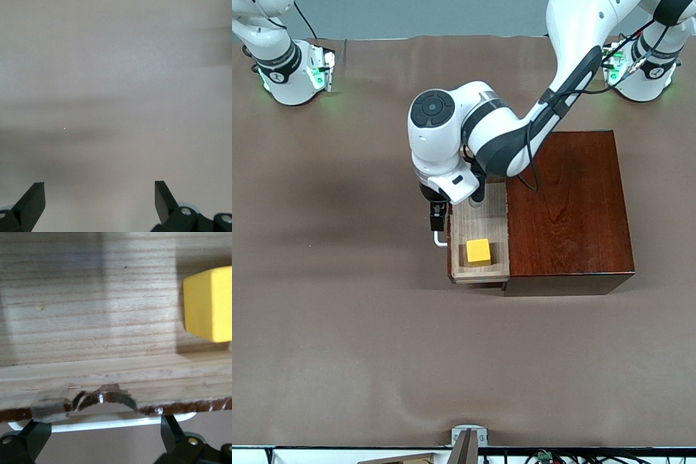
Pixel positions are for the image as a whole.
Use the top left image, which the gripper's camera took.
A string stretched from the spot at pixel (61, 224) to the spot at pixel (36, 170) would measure 21.4 centimetres.
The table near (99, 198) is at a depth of 61.5 centimetres.
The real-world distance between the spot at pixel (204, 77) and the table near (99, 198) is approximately 49.9 centimetres.
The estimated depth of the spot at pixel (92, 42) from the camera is 52.6 centimetres.
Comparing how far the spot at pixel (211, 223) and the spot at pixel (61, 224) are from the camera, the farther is the spot at pixel (61, 224).
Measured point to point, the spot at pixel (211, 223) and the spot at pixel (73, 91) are 50.1 centimetres apart.
